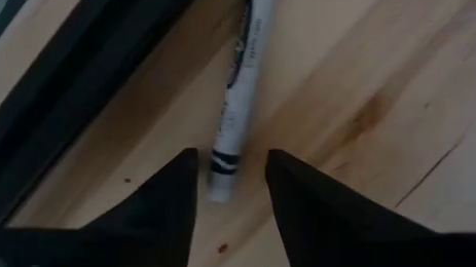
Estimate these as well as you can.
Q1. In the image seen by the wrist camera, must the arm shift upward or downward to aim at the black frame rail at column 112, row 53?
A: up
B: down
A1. A

